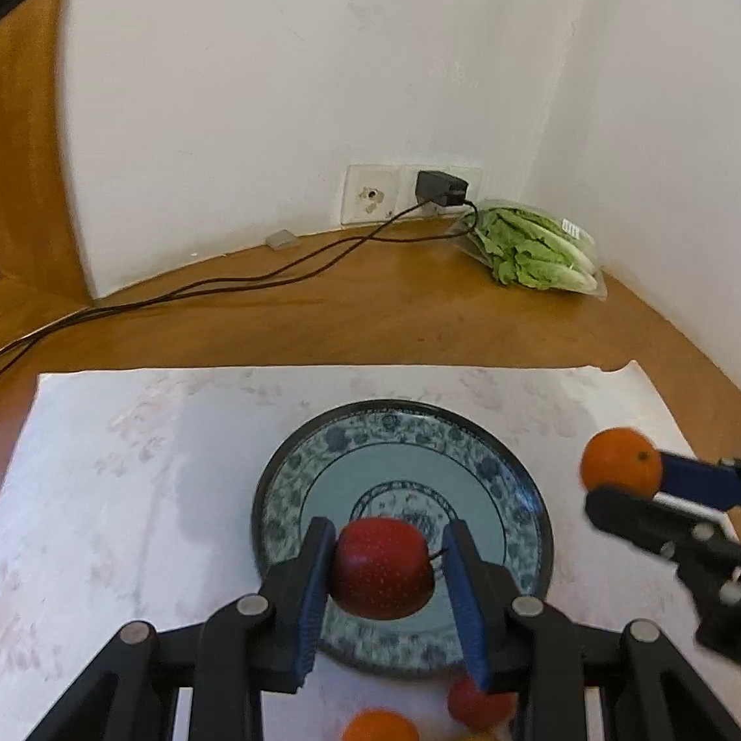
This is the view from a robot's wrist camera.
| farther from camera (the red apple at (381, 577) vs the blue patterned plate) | blue patterned plate |
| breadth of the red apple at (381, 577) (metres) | 0.028 |
